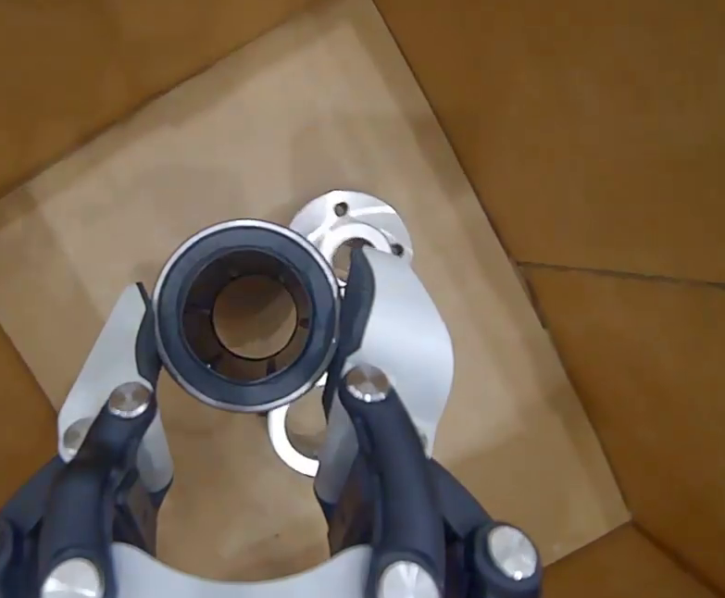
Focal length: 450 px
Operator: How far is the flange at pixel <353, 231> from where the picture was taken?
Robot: The estimated depth of the flange at pixel <353, 231> from the camera is 18.2 centimeters.
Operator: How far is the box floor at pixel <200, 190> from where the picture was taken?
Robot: The estimated depth of the box floor at pixel <200, 190> from the camera is 17.9 centimeters.
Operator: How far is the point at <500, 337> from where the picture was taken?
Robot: The estimated depth of the point at <500, 337> from the camera is 21.7 centimeters.
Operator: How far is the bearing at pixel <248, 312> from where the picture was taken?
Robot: The estimated depth of the bearing at pixel <248, 312> from the camera is 18.9 centimeters.
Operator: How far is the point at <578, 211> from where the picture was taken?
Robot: The estimated depth of the point at <578, 211> from the camera is 15.6 centimeters.
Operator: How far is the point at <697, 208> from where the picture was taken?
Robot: The estimated depth of the point at <697, 208> from the camera is 11.8 centimeters.
